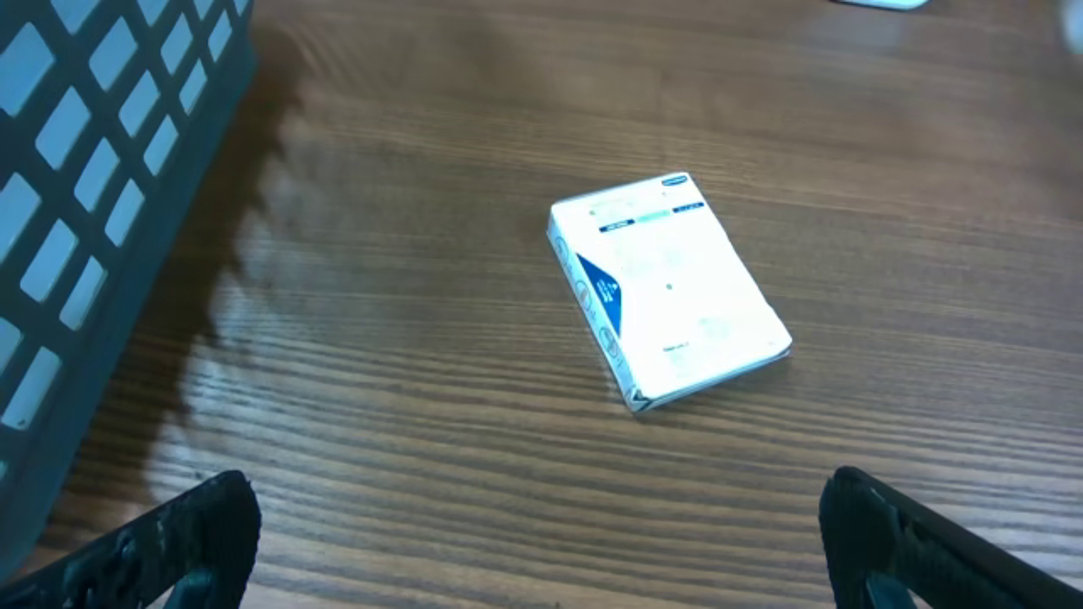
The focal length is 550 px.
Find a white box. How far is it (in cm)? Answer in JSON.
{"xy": [686, 323], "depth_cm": 24.9}
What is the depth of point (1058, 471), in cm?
25.8
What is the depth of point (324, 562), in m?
0.212
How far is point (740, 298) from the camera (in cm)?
25.8
